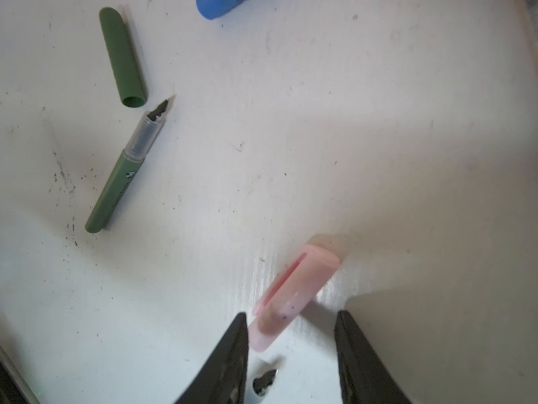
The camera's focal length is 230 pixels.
Input: How far does the arm still need to advance before the fingertips are even with the pale pink tube-shaped pen cap? (in cm)
Output: 0.6 cm
Input: Sideways distance, fingertips to the pale pink tube-shaped pen cap? (in cm)
Output: 0.3 cm right
